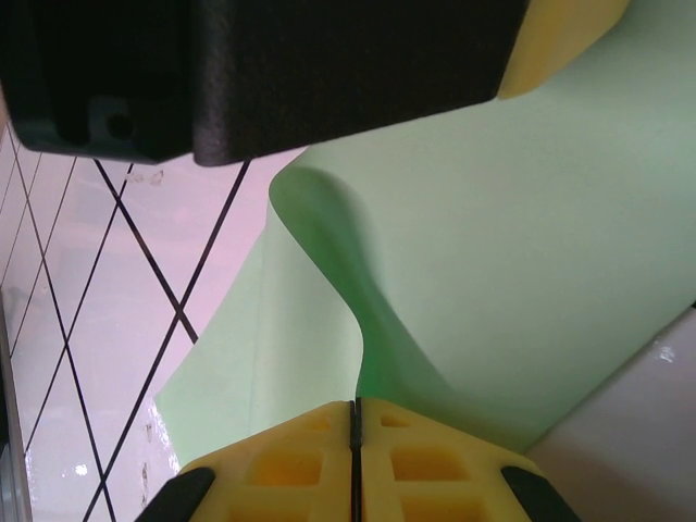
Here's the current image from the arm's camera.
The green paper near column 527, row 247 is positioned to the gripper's right.
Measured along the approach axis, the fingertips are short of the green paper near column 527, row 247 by 0.4 inches.
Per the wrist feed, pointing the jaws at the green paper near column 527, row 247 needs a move up.
